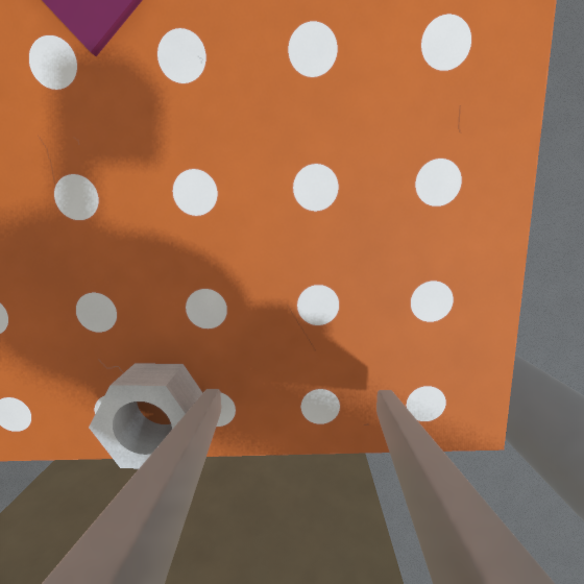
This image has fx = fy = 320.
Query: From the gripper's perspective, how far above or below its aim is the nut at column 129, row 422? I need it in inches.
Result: 0.6 in down.
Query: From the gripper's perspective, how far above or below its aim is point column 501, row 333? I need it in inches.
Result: 1.0 in up.
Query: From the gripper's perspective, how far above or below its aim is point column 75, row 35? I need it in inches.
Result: 5.5 in up.
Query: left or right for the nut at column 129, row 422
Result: Left.
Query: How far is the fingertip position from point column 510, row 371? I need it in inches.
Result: 3.8 in.
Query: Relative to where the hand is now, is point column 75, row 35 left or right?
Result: Left.
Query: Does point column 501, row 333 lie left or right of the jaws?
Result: Right.
